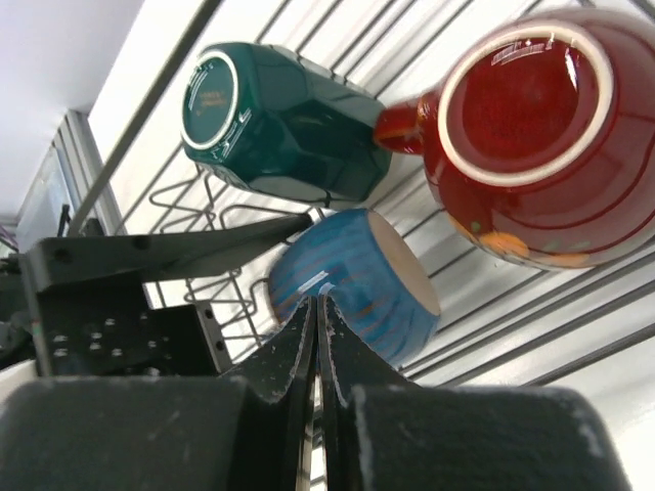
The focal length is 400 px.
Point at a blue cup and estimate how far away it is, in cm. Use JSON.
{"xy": [353, 256], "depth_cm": 17.9}
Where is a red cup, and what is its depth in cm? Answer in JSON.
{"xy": [533, 137], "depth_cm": 13.2}
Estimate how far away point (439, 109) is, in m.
0.15
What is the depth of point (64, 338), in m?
0.16
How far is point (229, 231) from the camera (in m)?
0.19
